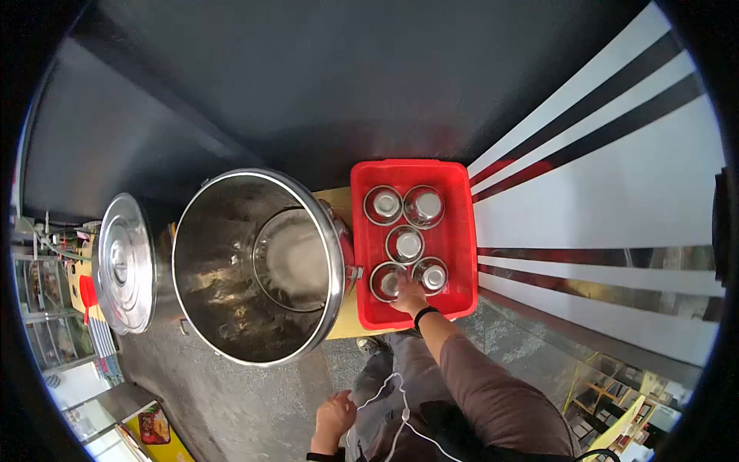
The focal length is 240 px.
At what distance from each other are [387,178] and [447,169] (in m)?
0.218

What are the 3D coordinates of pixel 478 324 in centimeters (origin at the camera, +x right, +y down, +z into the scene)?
(66.4, 60.4, 126.5)

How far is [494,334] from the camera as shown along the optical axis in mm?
1258

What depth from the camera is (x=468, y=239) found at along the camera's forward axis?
0.787 metres

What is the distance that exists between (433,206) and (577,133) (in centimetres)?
59.6

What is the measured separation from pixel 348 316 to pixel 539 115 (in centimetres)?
97.7

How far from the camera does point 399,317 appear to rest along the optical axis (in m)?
0.798

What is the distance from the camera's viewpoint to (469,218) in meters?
0.783

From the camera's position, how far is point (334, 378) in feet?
4.101

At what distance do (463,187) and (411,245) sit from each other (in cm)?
28.2

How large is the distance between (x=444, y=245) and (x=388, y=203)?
27.9cm

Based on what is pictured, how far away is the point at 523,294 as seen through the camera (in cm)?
49.1

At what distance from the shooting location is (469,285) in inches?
30.54

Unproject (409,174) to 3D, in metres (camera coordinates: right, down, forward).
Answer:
(0.143, -0.190, 0.844)

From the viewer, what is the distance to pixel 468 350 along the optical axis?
0.352m

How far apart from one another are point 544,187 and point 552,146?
8.6 centimetres

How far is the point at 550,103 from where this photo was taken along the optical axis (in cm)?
30.8

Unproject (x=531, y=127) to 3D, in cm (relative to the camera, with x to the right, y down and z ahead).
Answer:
(34.4, -21.2, 38.6)
